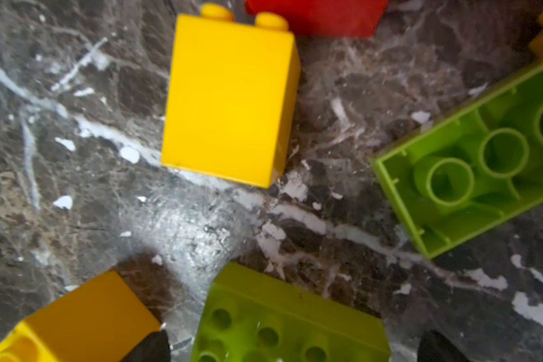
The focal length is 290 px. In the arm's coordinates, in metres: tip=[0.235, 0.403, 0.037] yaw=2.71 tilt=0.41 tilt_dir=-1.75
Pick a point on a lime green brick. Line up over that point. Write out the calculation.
Lime green brick: pixel (289, 353)
Spot straight below the gripper: (292, 343)
Offset right in the picture ≈ -0.001 m
Offset up in the picture ≈ -0.004 m
Picture right, in the arm's axes = (cos(yaw), sin(yaw)) = (cos(2.71), sin(2.71)) = (-0.908, 0.418)
Picture up, in the arm's axes = (-sin(yaw), cos(yaw)) = (-0.418, -0.908)
Move = offset right × picture right + offset up × picture up = -0.001 × (-0.908, 0.418) + (-0.004) × (-0.418, -0.908) = (0.003, 0.003) m
Goal = tip + move = (0.235, 0.403) + (0.003, 0.003) = (0.238, 0.406) m
Distance to move = √(0.003² + 0.003²) = 0.004 m
Already lined up (within 0.02 m)? 0.004 < 0.02, so yes
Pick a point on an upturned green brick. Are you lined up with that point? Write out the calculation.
Upturned green brick: pixel (508, 145)
Spot straight below the gripper: (292, 343)
Offset right in the picture ≈ 0.063 m
Offset up in the picture ≈ 0.061 m
Picture right, in the arm's axes = (cos(yaw), sin(yaw)) = (cos(2.71), sin(2.71)) = (-0.908, 0.418)
Picture up, in the arm's axes = (-sin(yaw), cos(yaw)) = (-0.418, -0.908)
Move = offset right × picture right + offset up × picture up = 0.063 × (-0.908, 0.418) + 0.061 × (-0.418, -0.908) = (-0.083, -0.029) m
Goal = tip + move = (0.235, 0.403) + (-0.083, -0.029) = (0.152, 0.374) m
Distance to move = √((-0.083)² + (-0.029)²) = 0.088 m
Lined up (within 0.02 m)? 0.088 ≥ 0.02, so no
